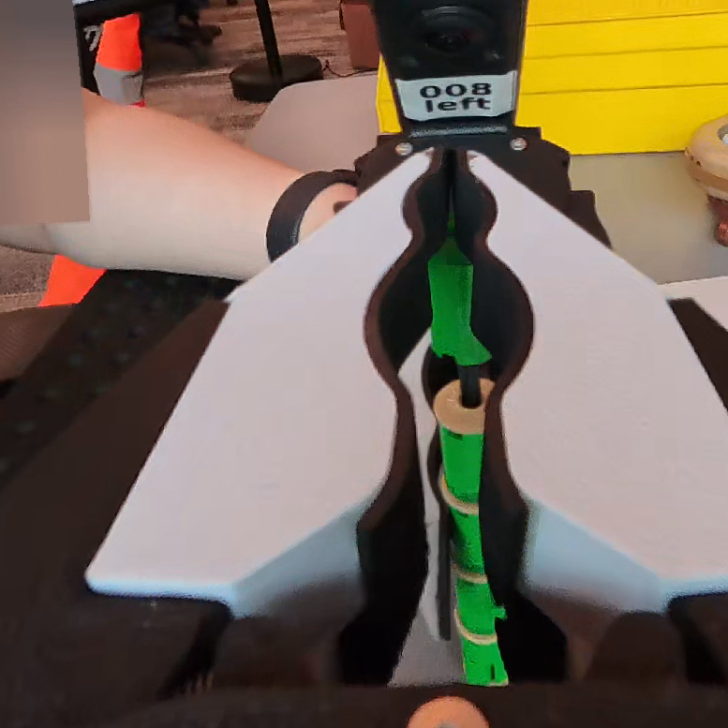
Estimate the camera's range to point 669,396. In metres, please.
0.080 metres.
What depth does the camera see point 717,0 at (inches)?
22.5 inches.
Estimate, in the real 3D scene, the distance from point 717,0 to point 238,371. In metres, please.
0.661 metres.
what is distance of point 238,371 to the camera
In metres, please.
0.090 metres.
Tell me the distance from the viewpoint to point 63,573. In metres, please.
0.074 metres.
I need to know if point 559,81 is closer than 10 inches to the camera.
No.
